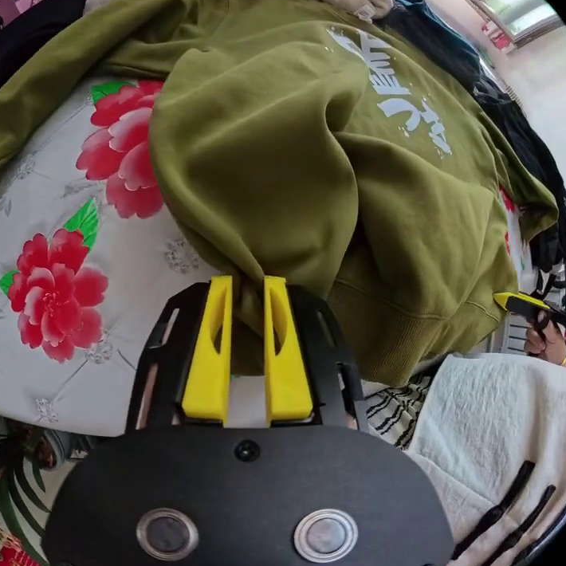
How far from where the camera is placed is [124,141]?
155mm

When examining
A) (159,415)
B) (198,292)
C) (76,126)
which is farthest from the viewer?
(76,126)

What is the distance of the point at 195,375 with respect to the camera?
6.7 centimetres

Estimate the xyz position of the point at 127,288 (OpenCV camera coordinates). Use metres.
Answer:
(-0.131, 0.006, 0.161)

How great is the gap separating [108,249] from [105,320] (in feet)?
0.21

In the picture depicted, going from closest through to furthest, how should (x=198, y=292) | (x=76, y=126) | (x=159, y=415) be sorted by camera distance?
(x=159, y=415) < (x=198, y=292) < (x=76, y=126)

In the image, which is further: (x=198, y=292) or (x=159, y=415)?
(x=198, y=292)

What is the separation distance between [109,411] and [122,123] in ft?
0.94

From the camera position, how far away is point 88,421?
0.14 metres

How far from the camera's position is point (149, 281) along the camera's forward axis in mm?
167

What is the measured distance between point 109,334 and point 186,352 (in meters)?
0.14

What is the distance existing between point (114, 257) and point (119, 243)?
1.4cm

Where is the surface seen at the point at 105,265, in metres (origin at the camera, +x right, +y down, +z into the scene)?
(-0.153, -0.015, 0.155)

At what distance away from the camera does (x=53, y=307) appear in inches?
5.33

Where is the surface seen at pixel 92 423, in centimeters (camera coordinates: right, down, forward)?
(-18.5, 14.6, 14.4)

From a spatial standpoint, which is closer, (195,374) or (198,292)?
(195,374)

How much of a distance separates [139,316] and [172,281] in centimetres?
4.2

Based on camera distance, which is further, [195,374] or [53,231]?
[53,231]

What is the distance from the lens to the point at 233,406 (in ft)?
0.60

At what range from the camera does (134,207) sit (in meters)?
0.16

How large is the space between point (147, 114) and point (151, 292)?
0.600 feet

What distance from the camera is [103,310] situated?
15.3cm

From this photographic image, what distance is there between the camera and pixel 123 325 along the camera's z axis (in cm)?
15.8
